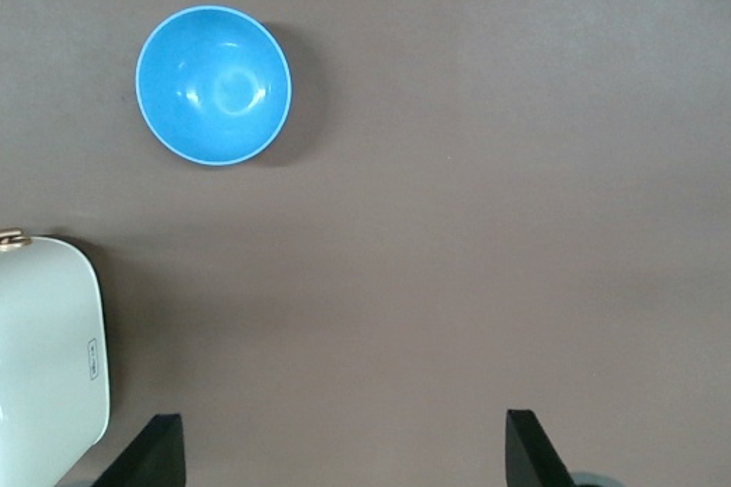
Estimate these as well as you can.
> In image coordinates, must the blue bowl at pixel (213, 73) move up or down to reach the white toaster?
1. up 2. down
2. down
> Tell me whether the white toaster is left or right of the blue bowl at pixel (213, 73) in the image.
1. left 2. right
1. left
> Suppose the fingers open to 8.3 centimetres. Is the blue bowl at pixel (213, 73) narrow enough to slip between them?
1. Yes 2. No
2. No
